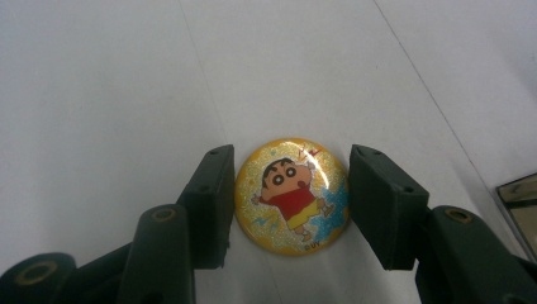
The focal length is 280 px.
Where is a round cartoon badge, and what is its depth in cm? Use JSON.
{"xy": [291, 188], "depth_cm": 8.8}
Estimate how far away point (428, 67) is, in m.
0.124
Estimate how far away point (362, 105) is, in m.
0.119
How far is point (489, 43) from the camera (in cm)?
12.8
